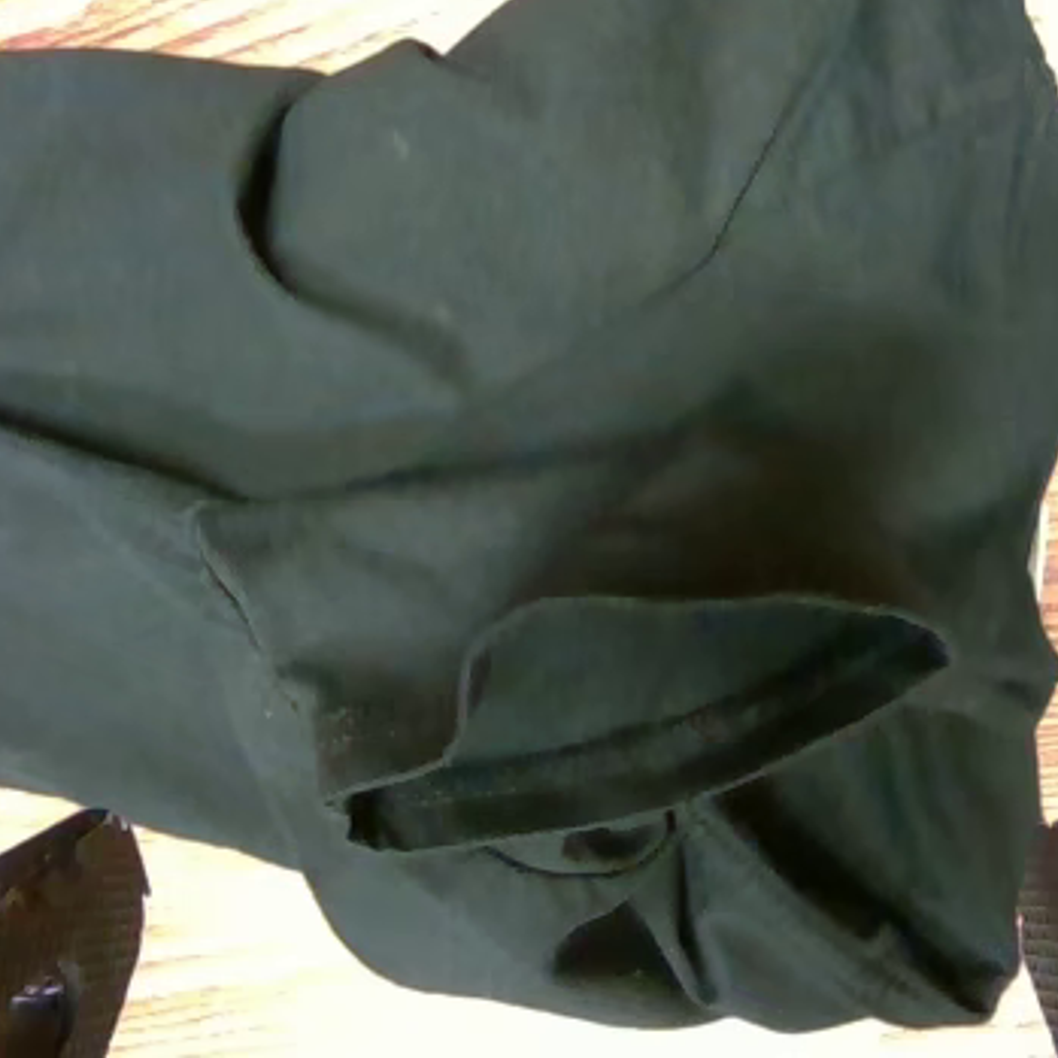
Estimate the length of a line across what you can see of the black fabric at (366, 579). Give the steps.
True span: about 24.7 cm
Endpoints: (366, 65), (366, 959)
Apparent span = 959 - 65 = 894 px
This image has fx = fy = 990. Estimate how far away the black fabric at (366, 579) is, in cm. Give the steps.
Distance from the camera = focal length * true span / apparent span = 990 * 24.7 / 894 = 27.4 cm
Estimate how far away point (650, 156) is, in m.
0.23
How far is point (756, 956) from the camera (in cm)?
25.5
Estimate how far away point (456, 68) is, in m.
0.24
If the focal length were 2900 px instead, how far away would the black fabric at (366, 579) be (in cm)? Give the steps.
Distance from the camera = focal length * true span / apparent span = 2900 * 24.7 / 894 = 80.1 cm
